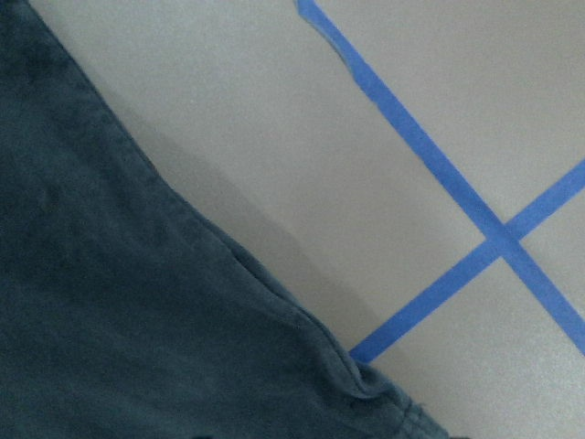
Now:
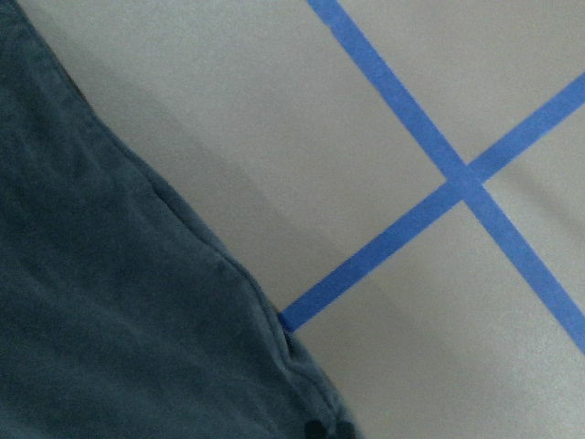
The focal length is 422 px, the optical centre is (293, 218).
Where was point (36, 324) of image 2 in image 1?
[119, 377]
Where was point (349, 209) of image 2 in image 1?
[398, 266]
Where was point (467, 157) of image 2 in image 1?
[504, 218]
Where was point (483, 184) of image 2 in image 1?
[519, 241]
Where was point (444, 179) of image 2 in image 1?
[484, 238]
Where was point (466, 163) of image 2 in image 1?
[503, 223]
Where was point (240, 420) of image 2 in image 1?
out of view
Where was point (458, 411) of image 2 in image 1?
out of view
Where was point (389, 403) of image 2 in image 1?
out of view
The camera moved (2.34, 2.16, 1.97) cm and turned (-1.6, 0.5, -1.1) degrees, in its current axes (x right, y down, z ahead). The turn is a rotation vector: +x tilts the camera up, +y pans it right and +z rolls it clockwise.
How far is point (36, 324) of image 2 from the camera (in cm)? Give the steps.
Same point in image 1: (119, 377)
Lens distortion: small
Corrected for the turn = (119, 377) rotated by (1.6, -0.5, 1.1) degrees = (114, 361)
Shift in x = 114 − 36 = 78 px
Pixels from centre = 114 − 293 = -179 px
Depth = (focal length × move right − pixels from centre × move ahead) ÷ shift = (422 × 2.34 − (-179) × 1.97) ÷ 78 = (987.48 − (-352.63)) ÷ 78 = 1340.11 ÷ 78 = 17.2 cm
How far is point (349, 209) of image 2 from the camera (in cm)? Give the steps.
Same point in image 1: (398, 266)
Lens distortion: small
Corrected for the turn = (398, 266) rotated by (1.6, -0.5, 1.1) degrees = (393, 256)
Shift in y = 256 − 209 = 47 px
Pixels from centre = 256 − 218 = 38 px
Depth = (focal length × move down − pixels from centre × move ahead) ÷ shift = (422 × 2.16 − 38 × 1.97) ÷ 47 = (911.52 − 74.86) ÷ 47 = 836.66 ÷ 47 = 17.8 cm
